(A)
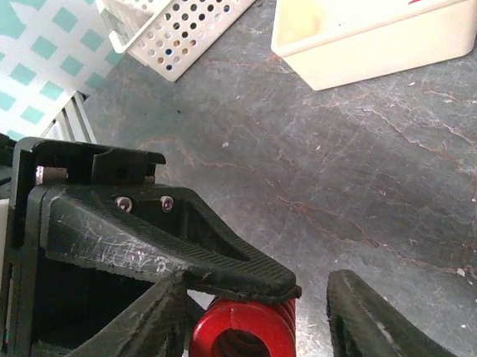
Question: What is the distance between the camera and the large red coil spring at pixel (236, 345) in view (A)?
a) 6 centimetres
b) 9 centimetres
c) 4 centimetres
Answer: b)

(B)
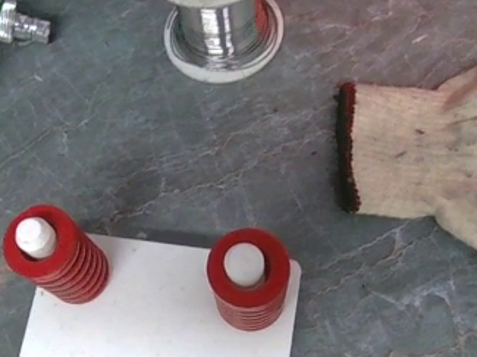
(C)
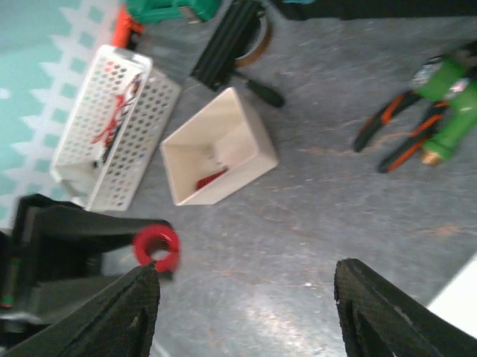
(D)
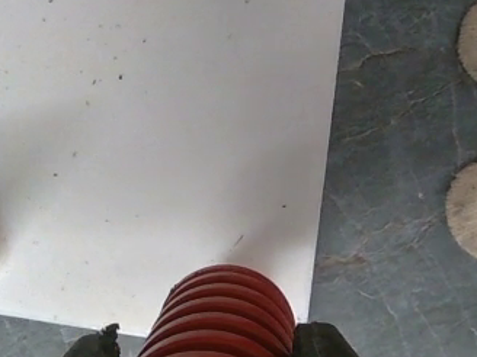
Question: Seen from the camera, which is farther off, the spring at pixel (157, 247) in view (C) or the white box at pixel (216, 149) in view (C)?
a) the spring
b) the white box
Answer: b)

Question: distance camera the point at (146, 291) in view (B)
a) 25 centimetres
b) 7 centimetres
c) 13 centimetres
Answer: a)

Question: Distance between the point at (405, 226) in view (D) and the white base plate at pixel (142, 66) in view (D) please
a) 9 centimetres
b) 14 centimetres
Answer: a)

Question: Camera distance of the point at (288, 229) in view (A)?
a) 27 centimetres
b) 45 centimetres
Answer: a)

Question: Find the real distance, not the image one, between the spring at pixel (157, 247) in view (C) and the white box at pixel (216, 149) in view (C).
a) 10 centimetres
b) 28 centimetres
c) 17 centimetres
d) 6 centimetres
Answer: b)

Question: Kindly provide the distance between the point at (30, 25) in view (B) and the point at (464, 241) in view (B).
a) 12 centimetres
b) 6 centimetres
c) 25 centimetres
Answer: c)

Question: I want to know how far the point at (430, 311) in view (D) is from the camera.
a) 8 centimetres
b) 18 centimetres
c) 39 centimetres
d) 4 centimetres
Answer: b)

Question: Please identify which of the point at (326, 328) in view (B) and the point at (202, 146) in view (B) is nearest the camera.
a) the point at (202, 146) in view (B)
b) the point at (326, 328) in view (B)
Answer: b)

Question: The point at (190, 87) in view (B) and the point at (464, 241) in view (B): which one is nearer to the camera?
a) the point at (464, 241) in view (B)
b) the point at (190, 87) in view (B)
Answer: a)

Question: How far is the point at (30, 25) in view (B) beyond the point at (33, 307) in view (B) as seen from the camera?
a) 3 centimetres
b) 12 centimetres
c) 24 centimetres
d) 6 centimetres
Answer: d)

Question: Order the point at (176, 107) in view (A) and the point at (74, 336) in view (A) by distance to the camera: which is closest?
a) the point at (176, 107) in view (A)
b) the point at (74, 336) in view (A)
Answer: b)

